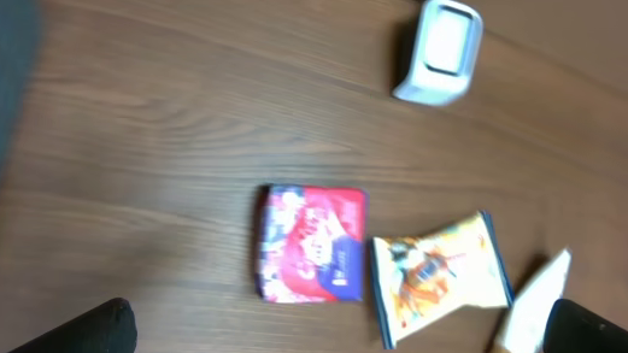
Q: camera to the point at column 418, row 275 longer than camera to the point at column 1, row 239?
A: Yes
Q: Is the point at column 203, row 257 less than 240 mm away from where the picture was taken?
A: No
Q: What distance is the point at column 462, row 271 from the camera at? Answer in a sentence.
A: The scene depth at the point at column 462, row 271 is 524 mm.
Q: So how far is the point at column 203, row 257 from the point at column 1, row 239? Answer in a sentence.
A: The real-world distance between the point at column 203, row 257 and the point at column 1, row 239 is approximately 188 mm.
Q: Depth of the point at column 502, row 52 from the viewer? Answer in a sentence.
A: The point at column 502, row 52 has a depth from the camera of 650 mm.
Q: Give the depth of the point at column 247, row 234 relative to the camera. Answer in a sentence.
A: From where the picture was taken, the point at column 247, row 234 is about 471 mm away.
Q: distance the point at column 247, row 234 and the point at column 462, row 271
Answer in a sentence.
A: The segment joining the point at column 247, row 234 and the point at column 462, row 271 has a length of 293 mm.
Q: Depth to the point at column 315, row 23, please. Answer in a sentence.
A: The point at column 315, row 23 is at a depth of 529 mm.
